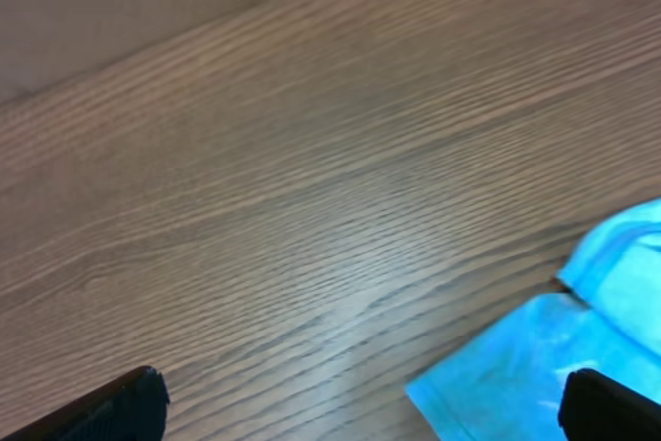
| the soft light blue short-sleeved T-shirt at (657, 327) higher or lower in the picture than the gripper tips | higher |
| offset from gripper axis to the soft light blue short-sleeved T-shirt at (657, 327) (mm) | 164 right; 74 down |
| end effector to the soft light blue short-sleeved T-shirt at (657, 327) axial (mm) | 122 |
